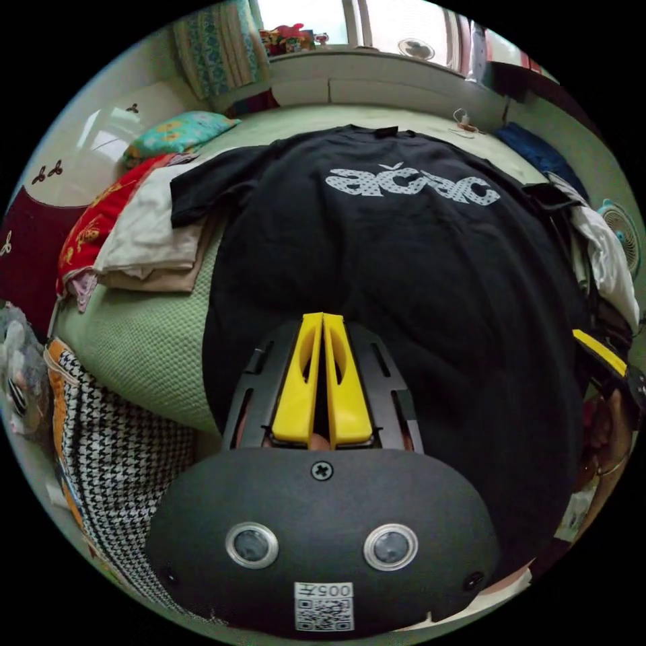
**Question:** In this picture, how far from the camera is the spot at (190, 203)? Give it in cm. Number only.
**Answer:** 19.5

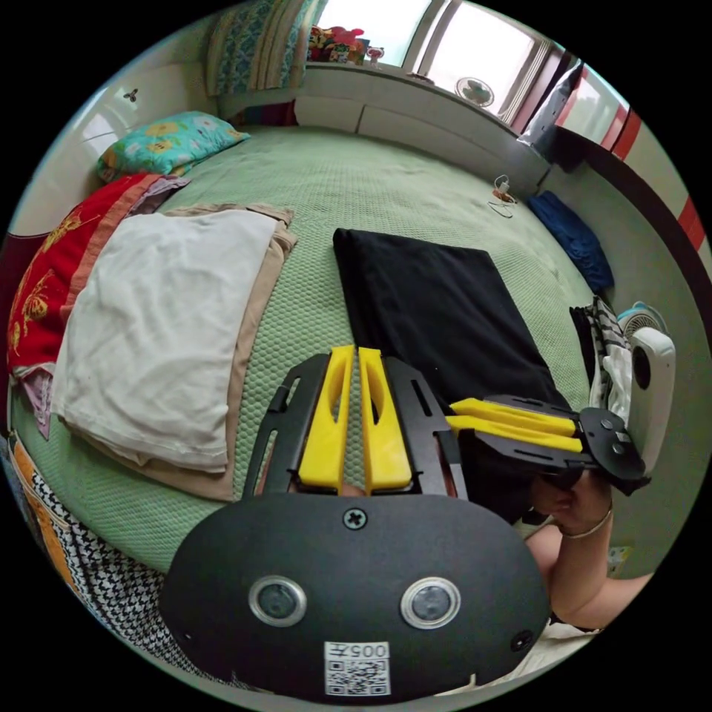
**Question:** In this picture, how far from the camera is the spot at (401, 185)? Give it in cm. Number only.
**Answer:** 45.9

